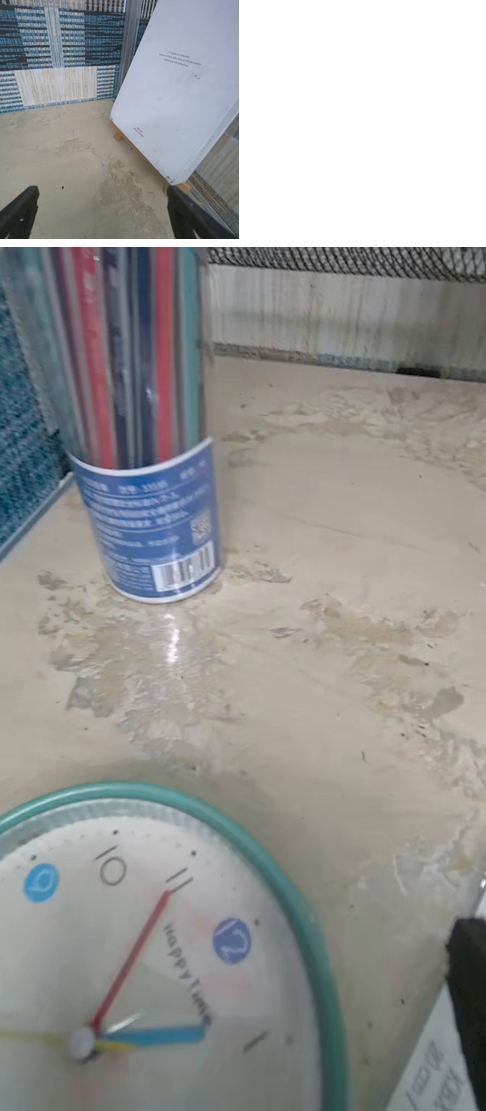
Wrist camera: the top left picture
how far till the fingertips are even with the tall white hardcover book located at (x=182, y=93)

11.9cm

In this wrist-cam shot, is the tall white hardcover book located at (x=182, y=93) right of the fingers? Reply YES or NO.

YES

